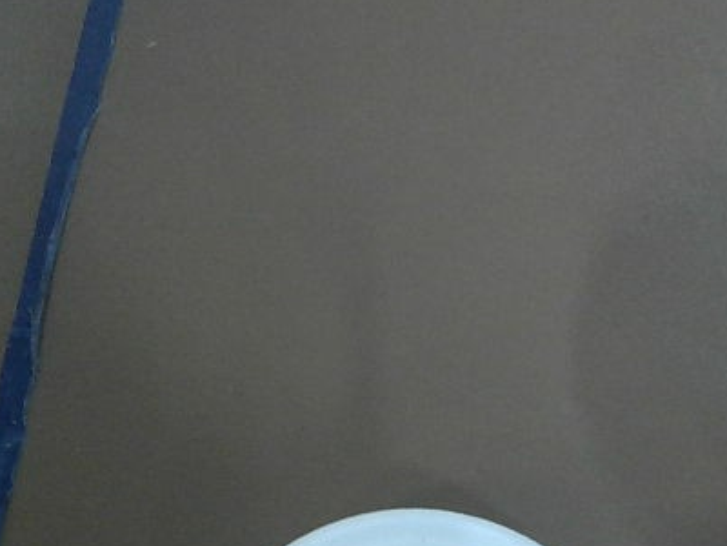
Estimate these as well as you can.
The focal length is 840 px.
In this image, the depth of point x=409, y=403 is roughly 216 millimeters.
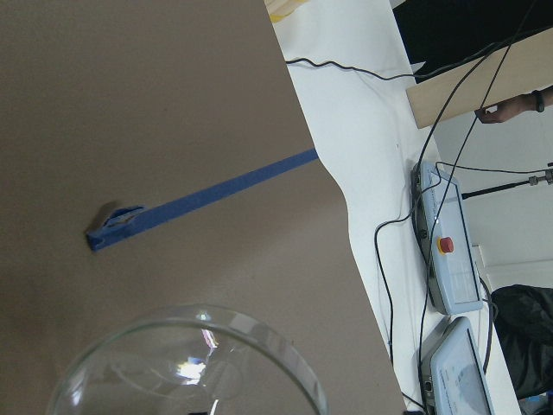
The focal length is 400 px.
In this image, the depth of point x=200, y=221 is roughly 249 millimeters.
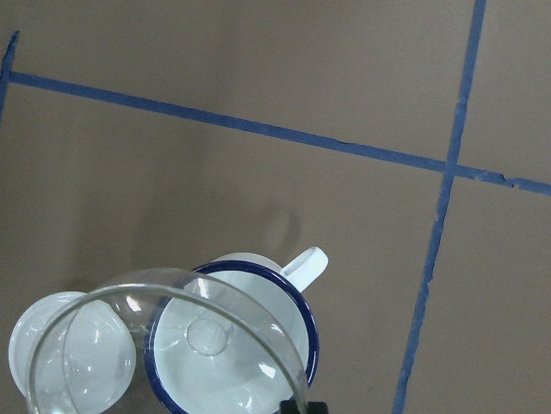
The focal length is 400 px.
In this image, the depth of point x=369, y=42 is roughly 345 millimeters.
